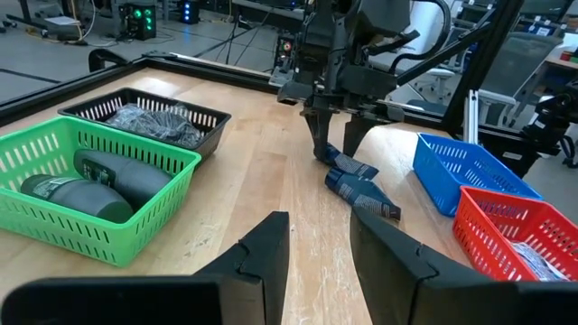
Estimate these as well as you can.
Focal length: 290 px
Question: How far into the scene is the surface at (295,157), counting from the camera (inches)? Leave out the unit.
Answer: 17.0

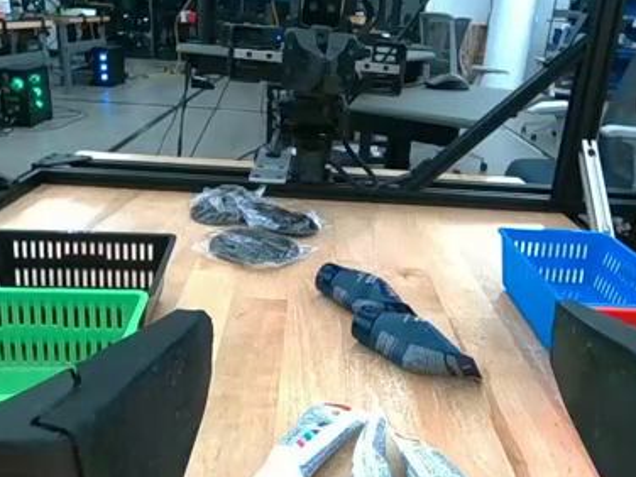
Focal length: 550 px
Question: How far into the scene is the surface at (494,31), counting from the camera (inches)? Leave out the unit.
Answer: 142.7

